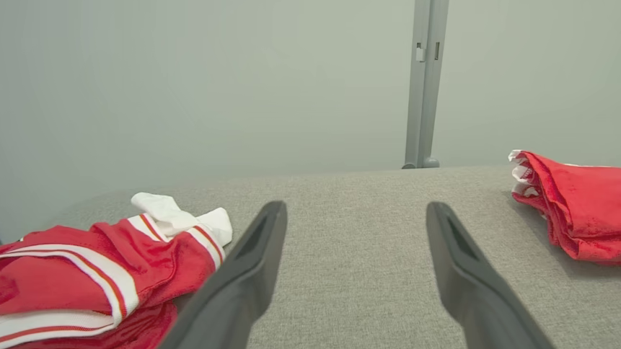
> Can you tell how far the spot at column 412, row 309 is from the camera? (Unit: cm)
24.9 centimeters, roughly.
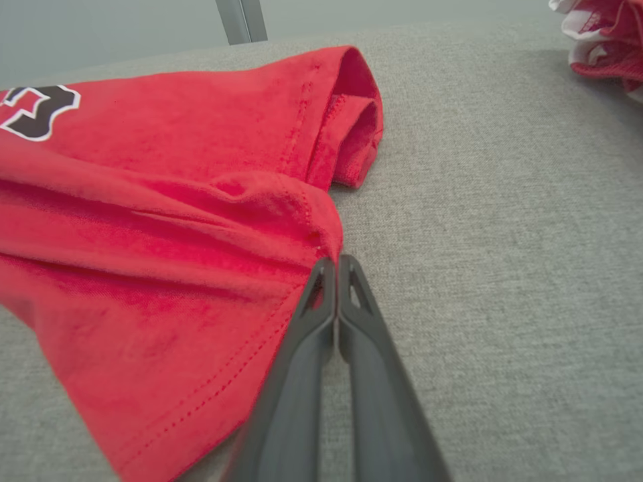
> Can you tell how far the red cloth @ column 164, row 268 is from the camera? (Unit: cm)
12.5 centimeters, roughly.
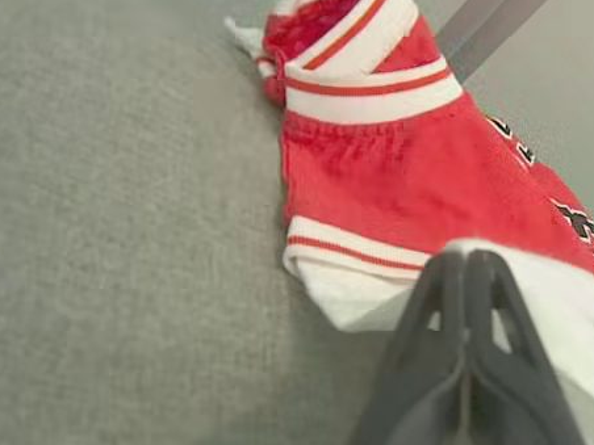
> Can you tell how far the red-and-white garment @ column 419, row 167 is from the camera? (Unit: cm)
23.0 centimeters, roughly.
